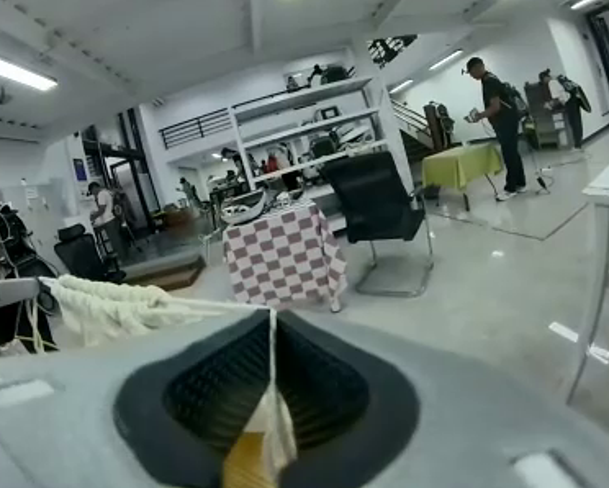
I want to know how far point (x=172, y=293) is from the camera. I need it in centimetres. The depth is 269.0 centimetres.
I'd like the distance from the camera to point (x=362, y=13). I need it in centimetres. Roughly 260.4 centimetres from the viewpoint.
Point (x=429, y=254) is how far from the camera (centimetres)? Estimated at 208.5 centimetres.
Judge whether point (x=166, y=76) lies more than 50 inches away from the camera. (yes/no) Yes.
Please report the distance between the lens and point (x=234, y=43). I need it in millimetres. The depth is 2531 millimetres.
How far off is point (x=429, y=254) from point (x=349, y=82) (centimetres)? Just about 216.5 centimetres.
